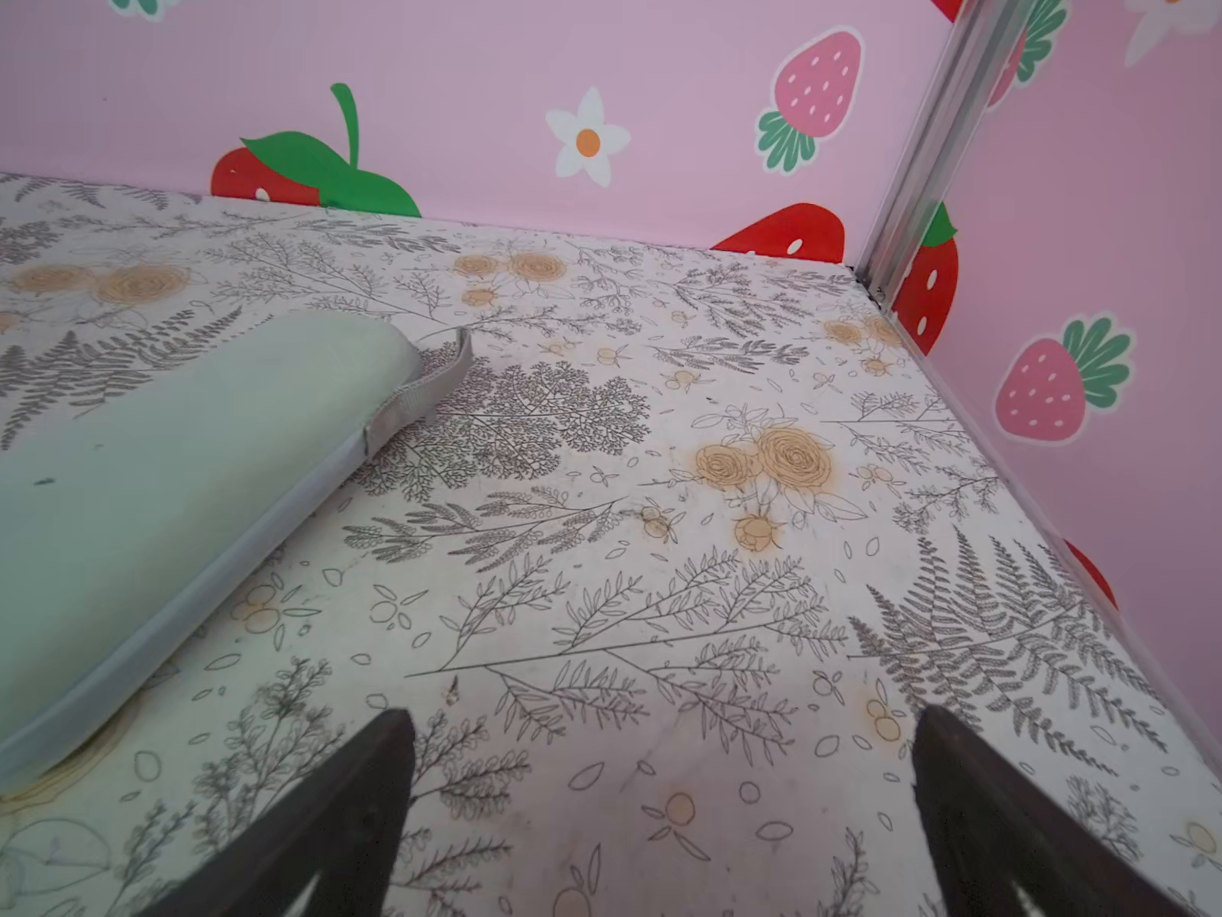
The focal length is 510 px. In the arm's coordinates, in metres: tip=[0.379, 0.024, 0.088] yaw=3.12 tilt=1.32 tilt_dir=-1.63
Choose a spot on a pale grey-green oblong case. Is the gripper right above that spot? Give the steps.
Pale grey-green oblong case: pixel (104, 536)
Spot straight below the gripper: (617, 855)
Offset right in the picture ≈ -0.144 m
Offset up in the picture ≈ 0.052 m
Picture right, in the arm's axes = (cos(yaw), sin(yaw)) = (cos(3.12), sin(3.12)) = (-1.000, 0.022)
Picture up, in the arm's axes = (-sin(yaw), cos(yaw)) = (-0.022, -1.000)
Move = offset right × picture right + offset up × picture up = -0.144 × (-1.000, 0.022) + 0.052 × (-0.022, -1.000) = (0.143, -0.055) m
Goal = tip + move = (0.379, 0.024) + (0.143, -0.055) = (0.522, -0.031) m
Distance to move = √(0.143² + (-0.055)²) = 0.153 m
Lined up (within 0.02 m)? 0.153 ≥ 0.02, so no
